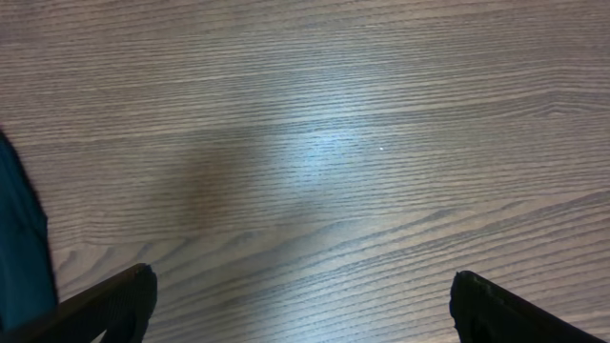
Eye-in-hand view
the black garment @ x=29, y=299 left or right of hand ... Left.
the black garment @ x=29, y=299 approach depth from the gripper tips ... 10.7 centimeters.
